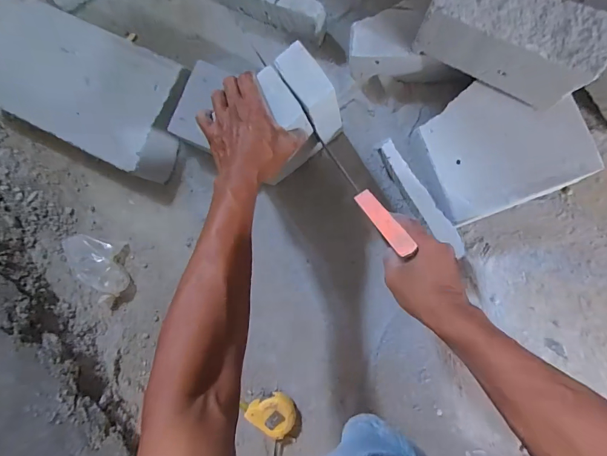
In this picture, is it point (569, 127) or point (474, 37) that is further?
point (569, 127)

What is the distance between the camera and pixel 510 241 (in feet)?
1.86

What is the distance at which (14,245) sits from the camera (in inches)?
25.00

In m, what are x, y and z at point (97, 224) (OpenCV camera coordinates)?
(-0.392, -0.007, 0.673)

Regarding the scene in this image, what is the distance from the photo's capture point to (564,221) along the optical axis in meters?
0.55

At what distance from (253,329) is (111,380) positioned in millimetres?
250

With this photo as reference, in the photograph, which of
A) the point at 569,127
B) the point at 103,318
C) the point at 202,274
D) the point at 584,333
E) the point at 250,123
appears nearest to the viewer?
the point at 202,274

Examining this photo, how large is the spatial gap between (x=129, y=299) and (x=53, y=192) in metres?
0.26

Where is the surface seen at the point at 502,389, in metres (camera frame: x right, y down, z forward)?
(0.165, 0.133, 0.303)

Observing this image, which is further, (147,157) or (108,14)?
(108,14)

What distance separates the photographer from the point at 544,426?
273 mm

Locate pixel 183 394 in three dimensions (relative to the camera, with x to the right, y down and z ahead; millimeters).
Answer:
(-91, 125, 272)

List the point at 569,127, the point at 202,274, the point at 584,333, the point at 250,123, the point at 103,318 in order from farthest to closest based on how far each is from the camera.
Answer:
the point at 103,318 → the point at 584,333 → the point at 569,127 → the point at 250,123 → the point at 202,274

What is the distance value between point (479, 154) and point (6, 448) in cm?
68.9

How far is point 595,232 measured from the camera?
0.55 metres

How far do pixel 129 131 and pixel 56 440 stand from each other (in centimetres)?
46.6

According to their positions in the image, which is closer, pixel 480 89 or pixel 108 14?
pixel 480 89

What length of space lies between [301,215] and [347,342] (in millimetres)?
225

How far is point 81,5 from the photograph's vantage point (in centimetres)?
66.3

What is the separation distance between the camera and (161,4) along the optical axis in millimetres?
655

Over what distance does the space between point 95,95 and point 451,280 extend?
0.63 meters

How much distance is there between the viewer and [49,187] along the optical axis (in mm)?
687

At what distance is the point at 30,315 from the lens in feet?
1.83
